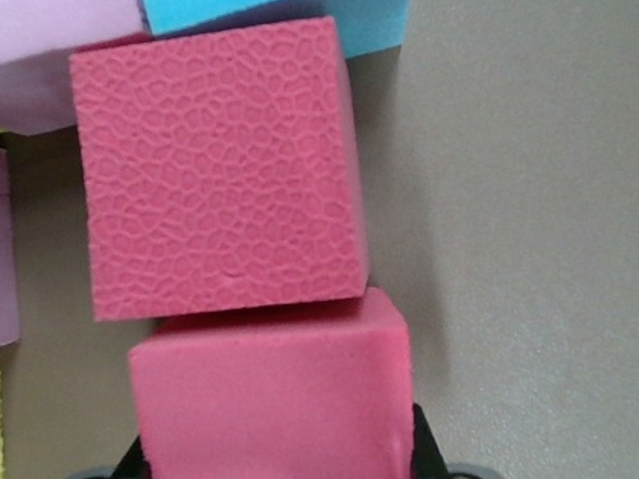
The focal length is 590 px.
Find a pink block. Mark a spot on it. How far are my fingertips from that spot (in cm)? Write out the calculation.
Where the fingertips would meet: pixel (290, 429), depth ~ 16.4 cm
Pink block: pixel (222, 171), depth ~ 12.7 cm
Ahead = object depth - fingertip depth = 12.7 - 16.4 = -3.7 cm
Right of the fingertips ~ -1.2 cm
Down from the fingertips ~ -6.9 cm
Straight-line distance = sqrt(ahead**2 + right**2 + down**2) = sqrt((-3.7)**2 + (-1.2)**2 + (-6.9)**2) = 7.9 cm
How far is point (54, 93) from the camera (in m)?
0.158
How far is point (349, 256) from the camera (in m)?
0.125
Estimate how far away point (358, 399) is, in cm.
12.5
